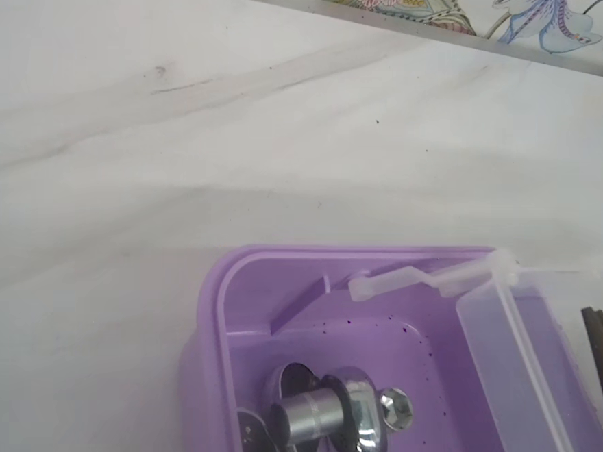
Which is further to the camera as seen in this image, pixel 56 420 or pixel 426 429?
pixel 426 429

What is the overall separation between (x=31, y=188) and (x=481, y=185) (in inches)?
11.73

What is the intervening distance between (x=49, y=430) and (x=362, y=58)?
1.019 ft

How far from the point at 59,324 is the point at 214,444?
0.098 meters

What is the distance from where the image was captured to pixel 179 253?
0.224m

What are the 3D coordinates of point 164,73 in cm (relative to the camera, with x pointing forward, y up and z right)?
(27.1, 8.6, -8.5)

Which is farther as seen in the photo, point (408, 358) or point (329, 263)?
point (408, 358)

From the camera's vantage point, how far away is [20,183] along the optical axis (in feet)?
0.667

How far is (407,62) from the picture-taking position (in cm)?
38.7

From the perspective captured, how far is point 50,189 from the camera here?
20.8cm

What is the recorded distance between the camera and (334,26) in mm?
366

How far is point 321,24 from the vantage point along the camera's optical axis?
36.0cm

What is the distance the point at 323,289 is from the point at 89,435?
0.353ft

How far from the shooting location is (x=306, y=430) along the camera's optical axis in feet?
0.590

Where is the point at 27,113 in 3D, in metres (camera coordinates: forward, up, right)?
(0.220, 0.054, -0.141)

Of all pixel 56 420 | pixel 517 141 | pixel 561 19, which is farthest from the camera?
pixel 561 19

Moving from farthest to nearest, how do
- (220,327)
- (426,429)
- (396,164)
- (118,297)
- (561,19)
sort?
1. (561,19)
2. (396,164)
3. (426,429)
4. (118,297)
5. (220,327)

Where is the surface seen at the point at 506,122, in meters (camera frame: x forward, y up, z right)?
(0.409, 0.080, 0.166)

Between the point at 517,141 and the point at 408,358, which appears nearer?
the point at 408,358

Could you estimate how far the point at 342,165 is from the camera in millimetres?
302

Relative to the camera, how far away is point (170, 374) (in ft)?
0.647

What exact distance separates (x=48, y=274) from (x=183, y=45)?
0.164m

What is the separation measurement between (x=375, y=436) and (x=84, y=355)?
123mm
